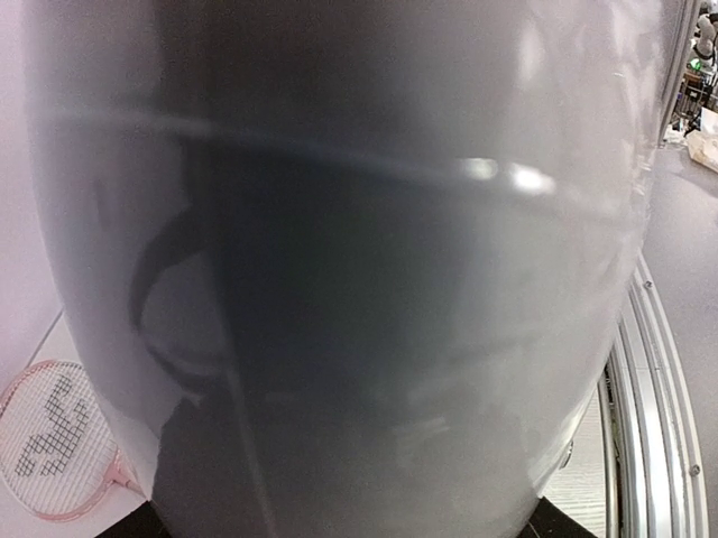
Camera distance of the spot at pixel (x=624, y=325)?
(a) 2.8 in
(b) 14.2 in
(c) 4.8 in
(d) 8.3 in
b
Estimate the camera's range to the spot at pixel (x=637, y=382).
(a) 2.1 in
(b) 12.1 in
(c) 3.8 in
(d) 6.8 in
b
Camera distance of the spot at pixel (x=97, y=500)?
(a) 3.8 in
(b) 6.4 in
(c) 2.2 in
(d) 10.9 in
d
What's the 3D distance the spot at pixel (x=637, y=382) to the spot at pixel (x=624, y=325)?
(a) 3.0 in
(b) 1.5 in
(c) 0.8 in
a
